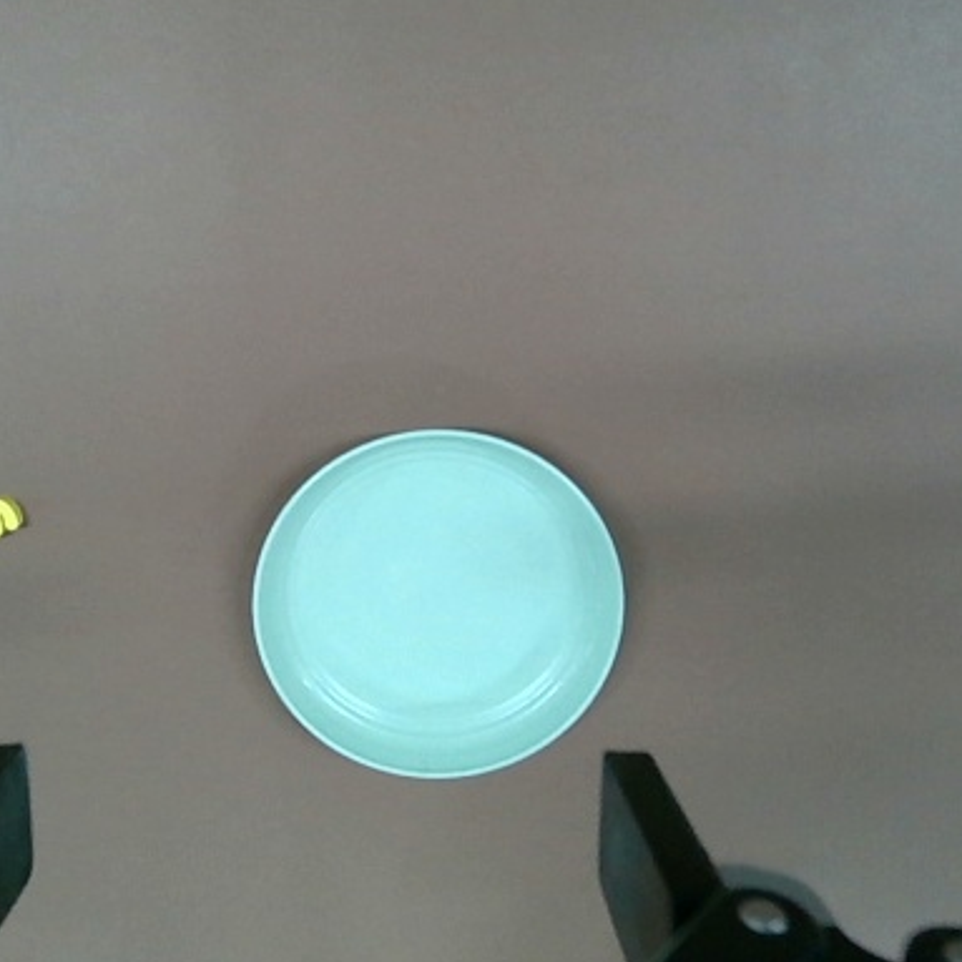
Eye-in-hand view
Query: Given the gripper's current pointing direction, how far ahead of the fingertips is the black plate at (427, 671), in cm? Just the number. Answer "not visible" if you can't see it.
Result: not visible
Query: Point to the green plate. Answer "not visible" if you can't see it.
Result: (440, 601)
